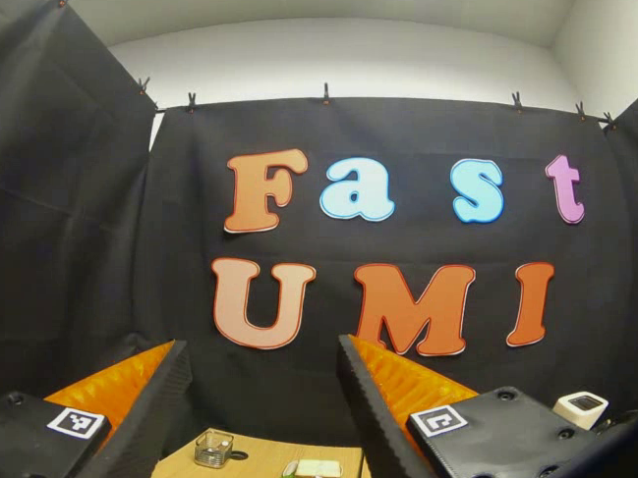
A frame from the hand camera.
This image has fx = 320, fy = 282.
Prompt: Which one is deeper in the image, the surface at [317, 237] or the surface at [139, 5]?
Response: The surface at [139, 5]

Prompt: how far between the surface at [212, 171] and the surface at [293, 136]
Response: Approximately 27.3 cm

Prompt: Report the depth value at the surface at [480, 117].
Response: Approximately 83.0 cm

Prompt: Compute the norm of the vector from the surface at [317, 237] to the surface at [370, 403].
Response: Approximately 72.9 cm

